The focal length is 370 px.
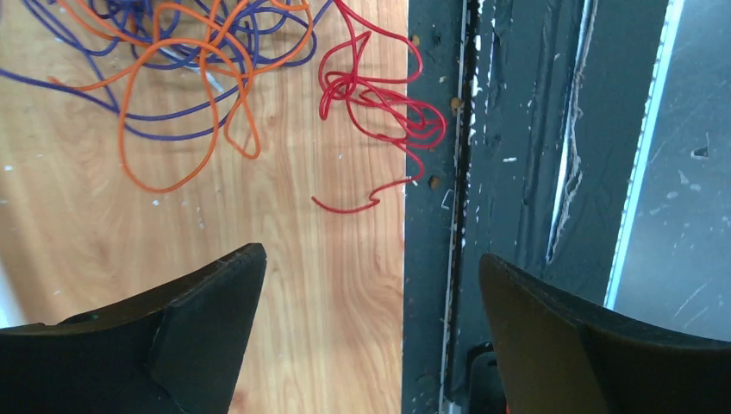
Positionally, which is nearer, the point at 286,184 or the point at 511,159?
the point at 286,184

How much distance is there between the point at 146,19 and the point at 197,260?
0.409ft

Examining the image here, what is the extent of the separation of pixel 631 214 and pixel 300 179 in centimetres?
22.8

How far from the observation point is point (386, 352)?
0.853 ft

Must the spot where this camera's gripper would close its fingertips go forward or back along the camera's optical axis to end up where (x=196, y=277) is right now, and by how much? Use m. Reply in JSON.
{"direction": "back", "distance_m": 0.044}

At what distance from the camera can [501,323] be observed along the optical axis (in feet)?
0.40

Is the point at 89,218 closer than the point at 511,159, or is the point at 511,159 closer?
the point at 89,218

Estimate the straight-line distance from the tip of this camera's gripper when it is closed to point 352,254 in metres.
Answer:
0.08

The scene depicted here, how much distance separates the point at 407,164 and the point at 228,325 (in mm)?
148

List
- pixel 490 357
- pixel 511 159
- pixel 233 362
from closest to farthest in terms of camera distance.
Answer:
pixel 233 362 < pixel 511 159 < pixel 490 357

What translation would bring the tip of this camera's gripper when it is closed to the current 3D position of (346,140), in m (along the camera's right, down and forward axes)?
(-0.013, -0.058, 0.059)

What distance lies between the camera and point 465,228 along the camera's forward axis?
9.47 inches

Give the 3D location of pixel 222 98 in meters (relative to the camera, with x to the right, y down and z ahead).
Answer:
(-0.076, -0.057, 0.190)

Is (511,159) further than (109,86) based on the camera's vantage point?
Yes

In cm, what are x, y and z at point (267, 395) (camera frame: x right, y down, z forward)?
(-7.1, 12.6, 25.2)

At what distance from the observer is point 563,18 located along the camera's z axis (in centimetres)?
20.8

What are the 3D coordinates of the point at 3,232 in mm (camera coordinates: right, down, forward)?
(-189, 11, 189)

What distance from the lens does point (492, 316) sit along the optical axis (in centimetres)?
12.8

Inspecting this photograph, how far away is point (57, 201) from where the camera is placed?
0.19 meters

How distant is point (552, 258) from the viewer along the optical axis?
0.845 ft

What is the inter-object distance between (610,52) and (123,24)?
0.26 m

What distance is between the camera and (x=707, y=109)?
9.56 inches

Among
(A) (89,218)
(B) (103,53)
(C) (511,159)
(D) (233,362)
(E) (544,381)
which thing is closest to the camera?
(E) (544,381)

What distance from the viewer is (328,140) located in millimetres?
206

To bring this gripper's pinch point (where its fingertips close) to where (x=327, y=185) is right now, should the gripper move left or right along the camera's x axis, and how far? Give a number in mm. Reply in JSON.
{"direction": "left", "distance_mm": 25}

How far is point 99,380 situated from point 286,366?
0.663ft

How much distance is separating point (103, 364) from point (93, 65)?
0.17 metres
